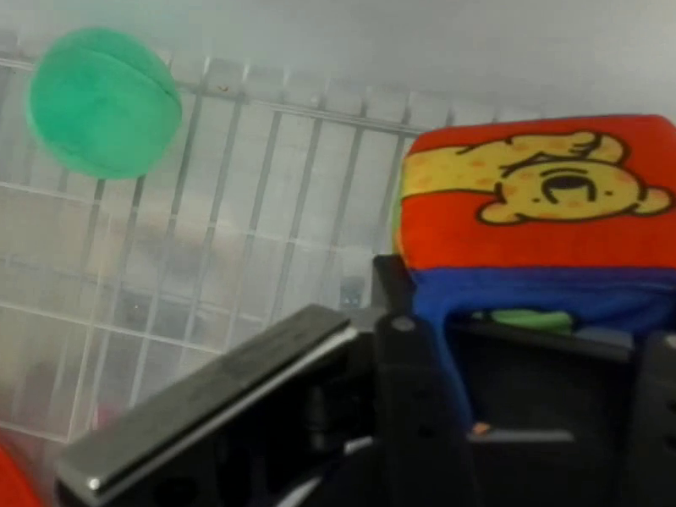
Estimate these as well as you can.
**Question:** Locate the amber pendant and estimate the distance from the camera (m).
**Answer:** I don't see the amber pendant anywhere in the frame.

**Question:** Locate a green ball and estimate the distance from the camera (m).
**Answer:** [105, 103], 0.243 metres

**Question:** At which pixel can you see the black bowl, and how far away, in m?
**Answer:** I don't see the black bowl anywhere in the frame.

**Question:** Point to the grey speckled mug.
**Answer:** I can't see the grey speckled mug here.

